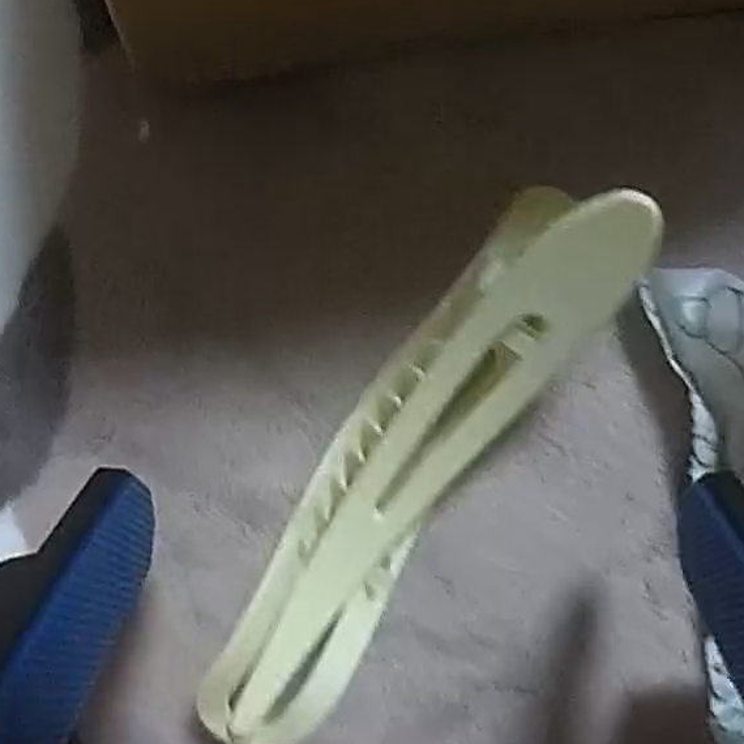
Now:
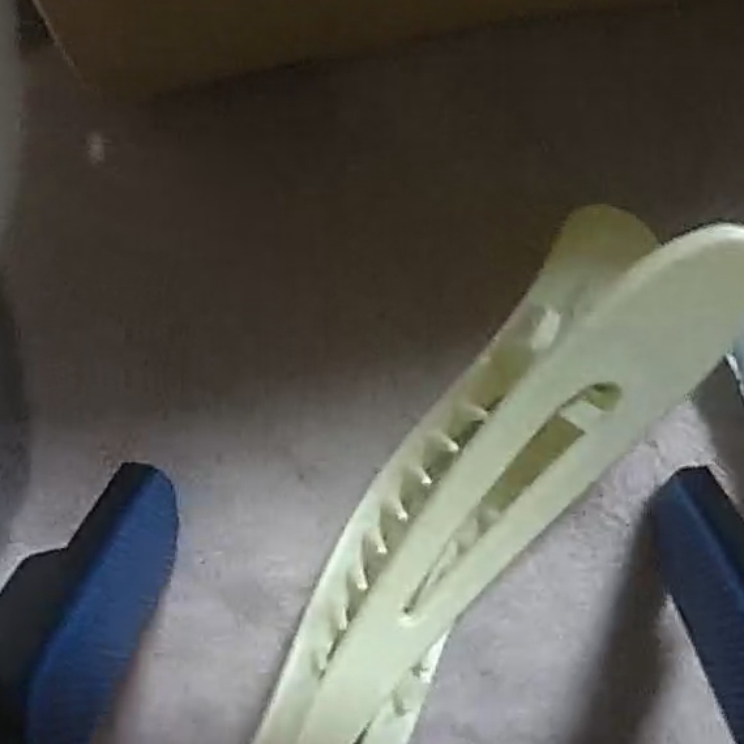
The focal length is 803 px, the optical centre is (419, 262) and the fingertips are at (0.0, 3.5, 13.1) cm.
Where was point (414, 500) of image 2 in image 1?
[388, 418]
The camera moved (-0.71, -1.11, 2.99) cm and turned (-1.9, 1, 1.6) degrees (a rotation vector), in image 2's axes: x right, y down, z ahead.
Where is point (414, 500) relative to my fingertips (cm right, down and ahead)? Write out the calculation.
Same point in image 1: (388, 418)
Lens distortion: small
With the camera's turn undone = (388, 418) rotated by (1.9, -1, -1.6) degrees = (378, 392)
Parallax in y = 392 − 500 = -108 px
Pixels from centre = 392 − 262 = 130 px
Depth = (focal length × move down − pixels from centre × move ahead) / parallax = (803 × (-1.11) − 130 × 2.99) / (-108) = (-891.33 − 388.7) / (-108) = -1280.03 / (-108) = 11.9 cm
Right of the camera ≈ -0.1 cm
Down from the camera ≈ 3.7 cm
Offset = (right, down, depth) − fingertips = (-0.1, 3.7, 11.9) − (0.0, 3.5, 13.1) = (-0.1, 0.2, -1.2) cm
Would the fingertips close on that exact spot? yes
